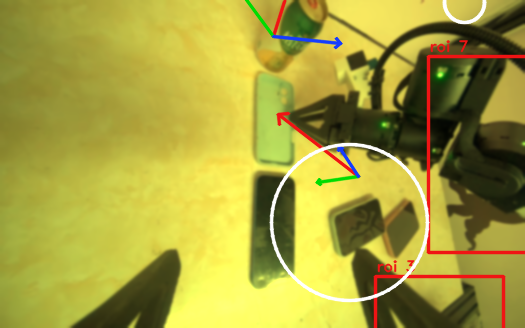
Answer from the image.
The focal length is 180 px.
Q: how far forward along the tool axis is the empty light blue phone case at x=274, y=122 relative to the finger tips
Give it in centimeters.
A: around 24.9cm
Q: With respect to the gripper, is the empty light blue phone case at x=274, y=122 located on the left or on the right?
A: right
